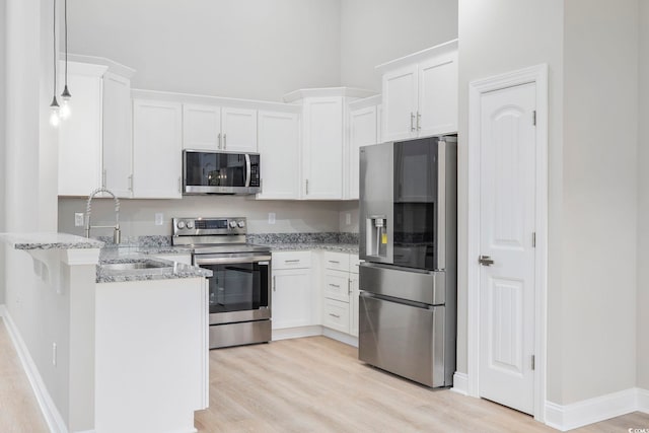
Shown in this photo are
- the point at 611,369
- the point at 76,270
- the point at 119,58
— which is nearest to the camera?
the point at 76,270

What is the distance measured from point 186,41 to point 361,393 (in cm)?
390

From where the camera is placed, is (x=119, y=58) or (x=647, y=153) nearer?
(x=647, y=153)

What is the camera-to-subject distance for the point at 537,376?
3.46m

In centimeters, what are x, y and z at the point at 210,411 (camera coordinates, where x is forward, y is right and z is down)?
(361, -70, 120)

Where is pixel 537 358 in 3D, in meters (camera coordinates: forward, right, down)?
(3.46, 1.26, 0.84)

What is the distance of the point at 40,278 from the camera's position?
3.78m

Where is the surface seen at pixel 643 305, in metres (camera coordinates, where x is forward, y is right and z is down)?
(3.69, 2.00, 0.56)

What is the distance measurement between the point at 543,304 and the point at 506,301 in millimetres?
283

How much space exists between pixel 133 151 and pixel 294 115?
1.66 m

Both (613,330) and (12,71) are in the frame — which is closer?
(613,330)

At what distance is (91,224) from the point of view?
5.37m

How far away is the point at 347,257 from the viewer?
5.45 metres

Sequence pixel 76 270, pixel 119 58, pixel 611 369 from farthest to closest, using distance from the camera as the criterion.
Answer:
pixel 119 58
pixel 611 369
pixel 76 270

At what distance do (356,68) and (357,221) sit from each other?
1694 millimetres

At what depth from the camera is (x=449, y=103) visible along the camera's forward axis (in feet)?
14.1

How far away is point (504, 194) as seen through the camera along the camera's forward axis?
12.1 ft

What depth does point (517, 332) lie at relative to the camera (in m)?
3.61

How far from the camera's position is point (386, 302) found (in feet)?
14.5

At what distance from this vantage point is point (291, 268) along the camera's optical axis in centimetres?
570

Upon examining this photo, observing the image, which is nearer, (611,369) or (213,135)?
(611,369)

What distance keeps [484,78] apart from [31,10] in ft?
10.9

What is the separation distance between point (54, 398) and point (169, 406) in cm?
75
